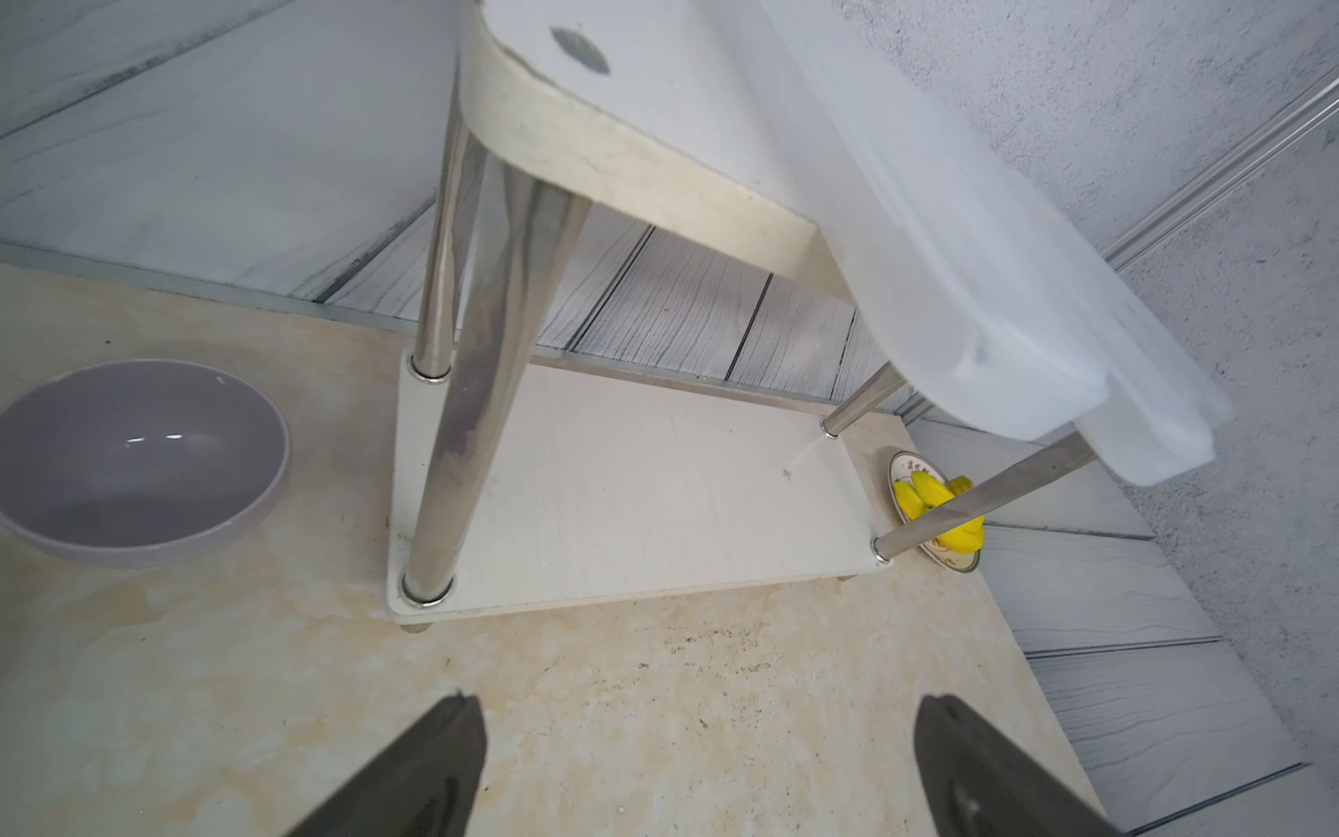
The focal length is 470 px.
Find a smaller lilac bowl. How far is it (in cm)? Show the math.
Position in the image: (146, 451)
Endpoints: (145, 359), (145, 566)
Span in the image = 566 - 359 = 207 px
True span ≈ 11.4 cm
Depth = focal length * true span / span in the image = 470 * 11.4 / 207 = 25.9 cm
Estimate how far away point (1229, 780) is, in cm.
57.0
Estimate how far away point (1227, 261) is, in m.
0.591
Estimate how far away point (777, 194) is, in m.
0.108
